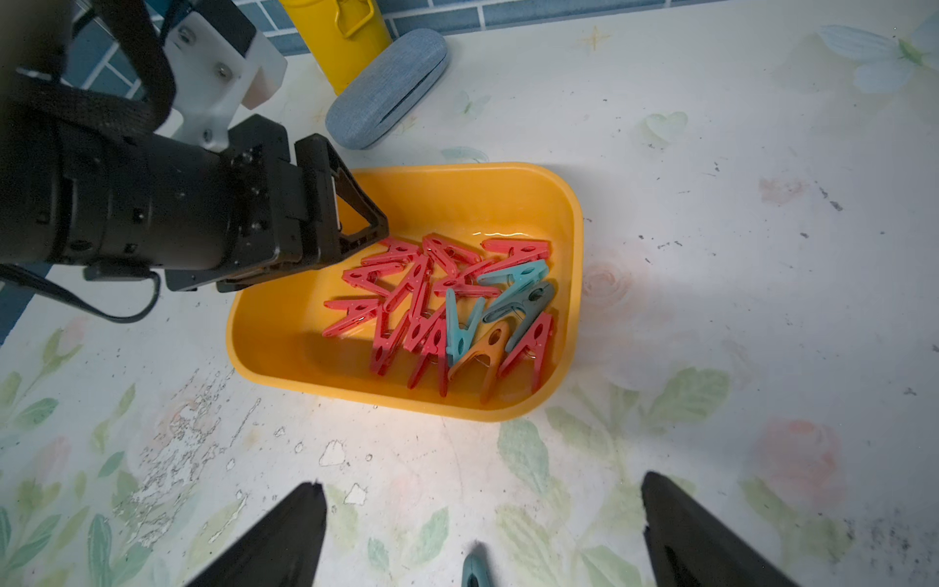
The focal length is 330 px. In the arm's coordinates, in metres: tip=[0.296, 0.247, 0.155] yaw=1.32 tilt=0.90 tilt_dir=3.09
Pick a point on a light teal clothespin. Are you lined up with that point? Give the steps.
Light teal clothespin: pixel (474, 567)
Where the gripper would land, going straight down: (524, 474)
Offset right in the picture ≈ -0.032 m
Offset up in the picture ≈ -0.047 m
Picture right, in the arm's axes = (cos(yaw), sin(yaw)) = (cos(1.32), sin(1.32)) = (0.248, 0.969)
Picture up, in the arm's axes = (-sin(yaw), cos(yaw)) = (-0.969, 0.248)
Move = offset right * picture right + offset up * picture up = -0.032 * (0.248, 0.969) + (-0.047) * (-0.969, 0.248) = (0.038, -0.043) m
New position = tip + move = (0.296, 0.247) + (0.038, -0.043) = (0.334, 0.204) m
Length of the move = sqrt(0.038^2 + (-0.043)^2) = 0.057 m
Lined up (within 0.02 m)? 0.057 >= 0.02, so no
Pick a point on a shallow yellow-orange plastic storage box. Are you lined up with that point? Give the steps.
Shallow yellow-orange plastic storage box: pixel (467, 202)
Where the gripper would land, going straight down: (524, 474)
Offset right in the picture ≈ -0.035 m
Offset up in the picture ≈ 0.193 m
Picture right, in the arm's axes = (cos(yaw), sin(yaw)) = (cos(1.32), sin(1.32)) = (0.248, 0.969)
Picture up, in the arm's axes = (-sin(yaw), cos(yaw)) = (-0.969, 0.248)
Move = offset right * picture right + offset up * picture up = -0.035 * (0.248, 0.969) + 0.193 * (-0.969, 0.248) = (-0.196, 0.014) m
New position = tip + move = (0.296, 0.247) + (-0.196, 0.014) = (0.100, 0.261) m
Length of the move = sqrt((-0.196)^2 + 0.014^2) = 0.196 m
Lined up (within 0.02 m)? 0.196 >= 0.02, so no
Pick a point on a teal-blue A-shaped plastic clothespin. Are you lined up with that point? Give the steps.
Teal-blue A-shaped plastic clothespin: pixel (458, 337)
Where the gripper would land, going straight down: (524, 474)
Offset right in the picture ≈ -0.045 m
Offset up in the picture ≈ 0.089 m
Picture right, in the arm's axes = (cos(yaw), sin(yaw)) = (cos(1.32), sin(1.32)) = (0.248, 0.969)
Picture up, in the arm's axes = (-sin(yaw), cos(yaw)) = (-0.969, 0.248)
Move = offset right * picture right + offset up * picture up = -0.045 * (0.248, 0.969) + 0.089 * (-0.969, 0.248) = (-0.097, -0.022) m
New position = tip + move = (0.296, 0.247) + (-0.097, -0.022) = (0.199, 0.225) m
Length of the move = sqrt((-0.097)^2 + (-0.022)^2) = 0.099 m
Lined up (within 0.02 m)? 0.099 >= 0.02, so no
